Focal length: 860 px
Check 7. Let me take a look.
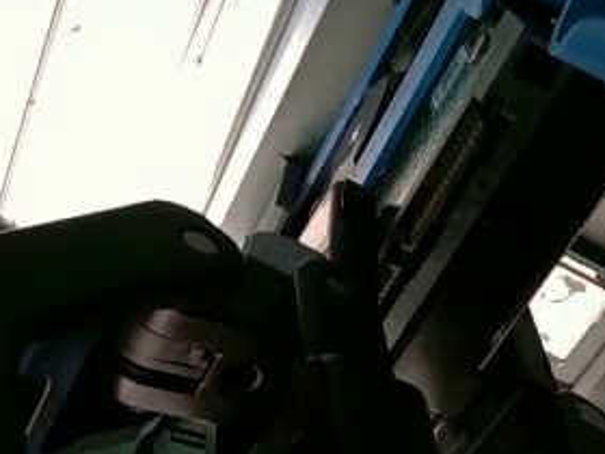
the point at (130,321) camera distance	10.7 centimetres
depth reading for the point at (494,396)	12.9 centimetres
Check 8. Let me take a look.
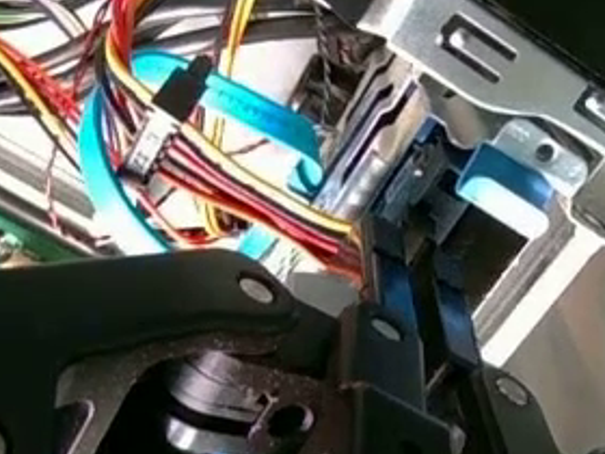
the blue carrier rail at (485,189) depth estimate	14.6 centimetres
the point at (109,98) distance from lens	16.5 centimetres
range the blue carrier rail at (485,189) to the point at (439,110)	1.9 centimetres
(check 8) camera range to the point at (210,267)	11.1 centimetres
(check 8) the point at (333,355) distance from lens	11.5 centimetres
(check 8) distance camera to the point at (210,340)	10.3 centimetres
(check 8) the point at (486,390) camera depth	12.4 centimetres
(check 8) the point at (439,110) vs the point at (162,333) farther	the point at (439,110)
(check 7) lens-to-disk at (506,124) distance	11.7 centimetres
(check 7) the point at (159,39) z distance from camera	27.0 centimetres
